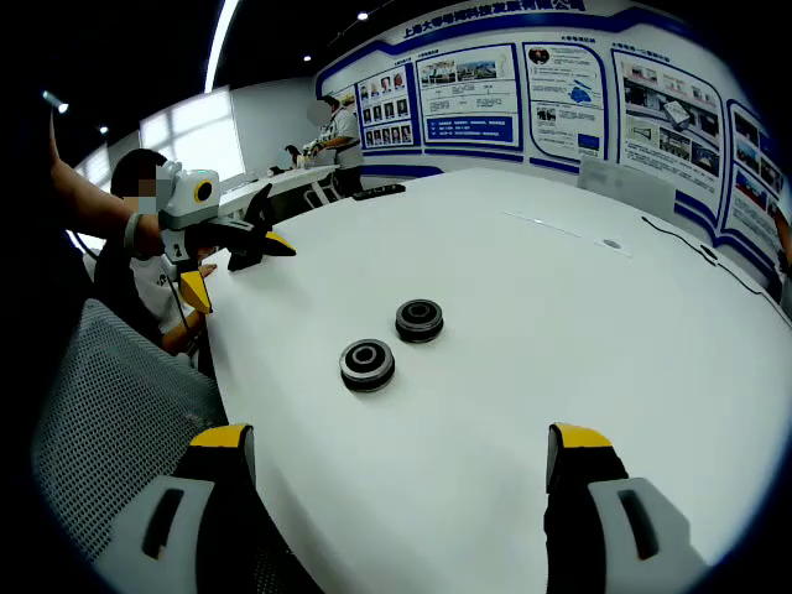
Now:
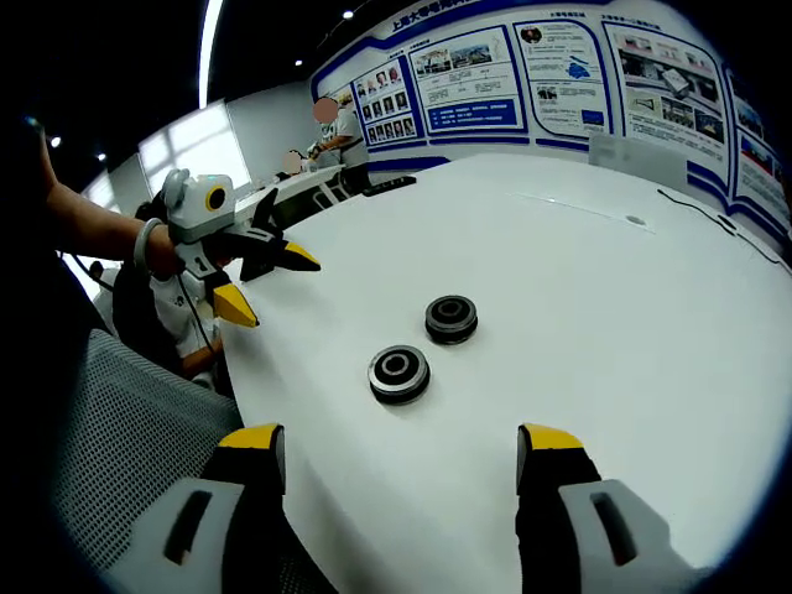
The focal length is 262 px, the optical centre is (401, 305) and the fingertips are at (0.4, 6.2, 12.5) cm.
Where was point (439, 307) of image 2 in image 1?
[409, 308]
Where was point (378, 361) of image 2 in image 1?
[349, 351]
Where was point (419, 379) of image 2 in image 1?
[383, 370]
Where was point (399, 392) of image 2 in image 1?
[365, 380]
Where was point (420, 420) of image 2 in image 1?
[383, 406]
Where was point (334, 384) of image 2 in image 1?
[308, 369]
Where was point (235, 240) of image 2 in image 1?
[220, 229]
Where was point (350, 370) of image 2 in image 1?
[323, 357]
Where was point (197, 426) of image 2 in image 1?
[180, 400]
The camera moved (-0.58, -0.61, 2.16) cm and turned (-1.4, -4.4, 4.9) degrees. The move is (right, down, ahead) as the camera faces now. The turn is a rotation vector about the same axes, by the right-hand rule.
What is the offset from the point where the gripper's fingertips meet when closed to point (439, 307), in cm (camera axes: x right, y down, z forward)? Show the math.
Match in image 1: (409, 308)
Lens distortion: small
Corrected for the turn = (409, 308) rotated by (1.4, 4.4, -4.9) degrees = (429, 300)
Parallax in x = 429 - 439 = -10 px
Pixels from centre = 429 - 401 = 28 px
Depth = (focal length × move right - pixels from centre × move ahead) / parallax = (262 × (-0.58) - 28 × 2.16) / (-10) = (-151.96 - 60.48) / (-10) = -212.44 / (-10) = 21.2 cm
Right of the camera = (x - centre x) × depth / focal length = (439 - 401) × 21.2 / 262 = 3.1 cm
Down from the camera = (y - centre y) × depth / focal length = (307 - 305) × 21.2 / 262 = 0.2 cm
Offset = (right, down, depth) - fingertips = (3.1, 0.2, 21.2) - (0.4, 6.2, 12.5) = (2.7, -6.0, 8.7) cm
Between the fingers? no
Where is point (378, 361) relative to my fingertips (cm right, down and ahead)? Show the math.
Match in image 1: (349, 351)
Lens distortion: small
Corrected for the turn = (349, 351) rotated by (1.4, 4.4, -4.9) degrees = (374, 347)
Parallax in y = 347 - 361 = -14 px
Pixels from centre = 347 - 305 = 42 px
Depth = (focal length × move down - pixels from centre × move ahead) / parallax = (262 × (-0.61) - 42 × 2.16) / (-14) = (-159.82 - 90.72) / (-14) = -250.54 / (-14) = 17.9 cm
Right of the camera = (x - centre x) × depth / focal length = (378 - 401) × 17.9 / 262 = -1.6 cm
Down from the camera = (y - centre y) × depth / focal length = (361 - 305) × 17.9 / 262 = 3.8 cm
Offset = (right, down, depth) - fingertips = (-1.6, 3.8, 17.9) - (0.4, 6.2, 12.5) = (-2.0, -2.4, 5.4) cm
Between the fingers? no
